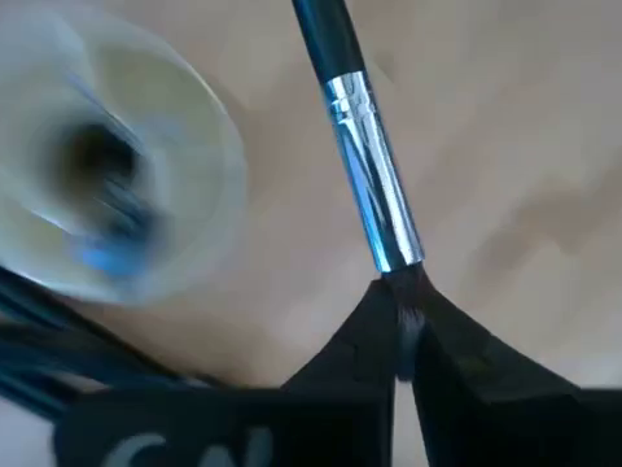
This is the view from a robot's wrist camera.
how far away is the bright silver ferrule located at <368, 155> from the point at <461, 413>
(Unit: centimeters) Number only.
5.7
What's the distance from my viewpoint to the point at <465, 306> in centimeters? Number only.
40.6
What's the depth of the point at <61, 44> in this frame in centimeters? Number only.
31.1
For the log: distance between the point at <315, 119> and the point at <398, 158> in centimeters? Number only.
8.0
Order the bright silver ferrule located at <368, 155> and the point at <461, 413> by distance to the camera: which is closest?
point at <461, 413>
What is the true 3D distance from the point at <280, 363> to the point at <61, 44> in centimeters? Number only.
29.9
